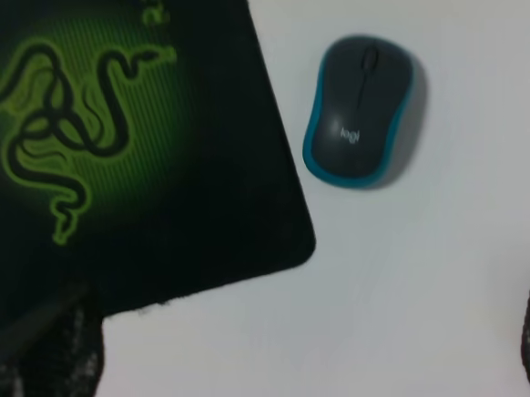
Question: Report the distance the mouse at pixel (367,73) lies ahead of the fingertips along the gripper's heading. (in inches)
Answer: 8.7in

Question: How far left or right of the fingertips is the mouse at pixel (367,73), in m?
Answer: 0.042m right

